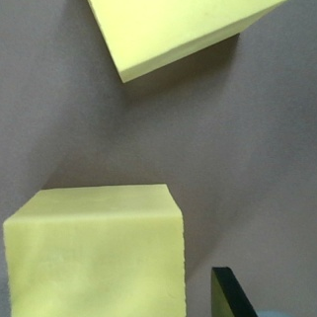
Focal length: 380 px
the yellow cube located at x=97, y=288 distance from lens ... 132 millimetres
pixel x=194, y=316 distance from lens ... 201 millimetres
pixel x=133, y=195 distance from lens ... 166 millimetres
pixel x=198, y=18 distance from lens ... 125 millimetres
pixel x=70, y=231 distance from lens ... 130 millimetres
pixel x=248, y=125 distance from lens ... 190 millimetres
